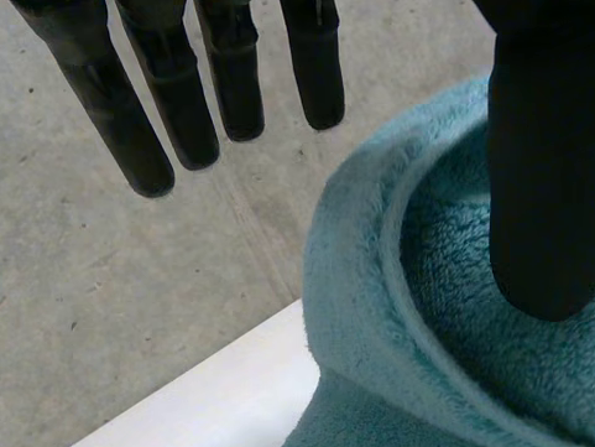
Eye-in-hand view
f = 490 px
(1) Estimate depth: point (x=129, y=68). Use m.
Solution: 0.520 m
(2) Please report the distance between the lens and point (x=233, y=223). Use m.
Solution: 0.551 m
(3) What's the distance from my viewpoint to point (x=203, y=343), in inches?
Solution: 20.6 in
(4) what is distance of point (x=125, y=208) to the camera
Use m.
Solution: 0.504 m
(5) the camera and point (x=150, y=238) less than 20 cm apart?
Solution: No
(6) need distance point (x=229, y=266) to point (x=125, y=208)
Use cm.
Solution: 12.5 cm
